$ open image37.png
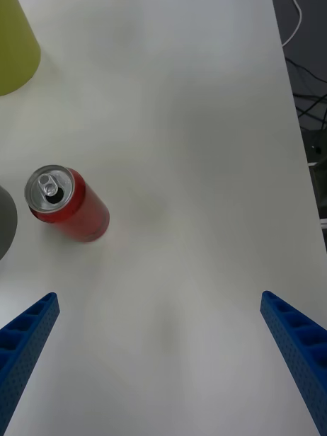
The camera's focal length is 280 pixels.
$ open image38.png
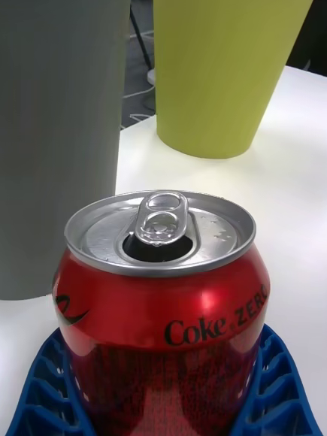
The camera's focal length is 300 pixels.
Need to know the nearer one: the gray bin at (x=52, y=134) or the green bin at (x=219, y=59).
The gray bin.

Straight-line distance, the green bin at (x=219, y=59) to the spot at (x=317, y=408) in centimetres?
Roughly 34.8 centimetres.

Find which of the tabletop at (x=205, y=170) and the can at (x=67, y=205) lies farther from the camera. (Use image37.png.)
The tabletop.

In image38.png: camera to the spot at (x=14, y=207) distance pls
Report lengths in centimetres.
Roughly 18.2 centimetres.

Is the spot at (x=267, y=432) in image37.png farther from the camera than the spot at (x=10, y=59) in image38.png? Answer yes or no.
Yes.

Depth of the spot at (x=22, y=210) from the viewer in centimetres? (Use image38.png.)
Roughly 18.7 centimetres.

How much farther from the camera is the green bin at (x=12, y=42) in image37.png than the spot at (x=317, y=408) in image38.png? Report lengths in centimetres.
22.8 centimetres.

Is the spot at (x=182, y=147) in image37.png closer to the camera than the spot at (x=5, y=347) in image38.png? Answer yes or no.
No.

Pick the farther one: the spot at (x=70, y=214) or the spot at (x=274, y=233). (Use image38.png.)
The spot at (x=274, y=233).

